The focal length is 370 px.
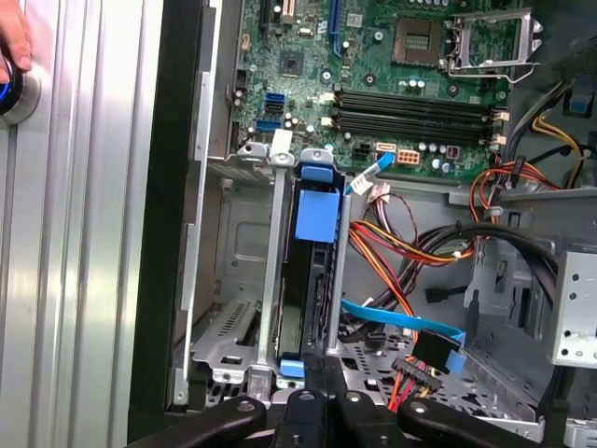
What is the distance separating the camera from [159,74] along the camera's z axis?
0.18 m

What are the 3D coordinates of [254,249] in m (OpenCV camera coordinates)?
(-0.043, 0.020, 0.358)

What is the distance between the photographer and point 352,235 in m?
0.30

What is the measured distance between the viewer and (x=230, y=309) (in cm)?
31.6

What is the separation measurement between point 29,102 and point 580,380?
19.38 inches

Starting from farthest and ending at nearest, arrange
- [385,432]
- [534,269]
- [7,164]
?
1. [7,164]
2. [534,269]
3. [385,432]

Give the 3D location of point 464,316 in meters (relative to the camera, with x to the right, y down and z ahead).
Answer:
(0.162, 0.086, 0.359)

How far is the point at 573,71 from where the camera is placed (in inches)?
11.87

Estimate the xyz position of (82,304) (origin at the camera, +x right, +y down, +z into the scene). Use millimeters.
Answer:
(-216, 76, 365)

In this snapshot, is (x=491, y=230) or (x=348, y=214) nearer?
(x=348, y=214)

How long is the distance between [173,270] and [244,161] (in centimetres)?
7.4

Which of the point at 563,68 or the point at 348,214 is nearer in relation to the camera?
the point at 348,214

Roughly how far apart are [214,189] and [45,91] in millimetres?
205

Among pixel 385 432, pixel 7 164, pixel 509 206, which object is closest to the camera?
pixel 385 432

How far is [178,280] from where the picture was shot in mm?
186

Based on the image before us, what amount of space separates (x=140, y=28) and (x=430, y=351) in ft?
1.23

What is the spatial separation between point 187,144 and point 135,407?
0.14 meters

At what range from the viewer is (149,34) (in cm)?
35.0

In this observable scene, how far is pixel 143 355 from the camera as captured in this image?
186mm

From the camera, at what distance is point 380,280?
357 millimetres

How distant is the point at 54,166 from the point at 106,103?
3.19 inches

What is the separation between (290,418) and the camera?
9.9 centimetres
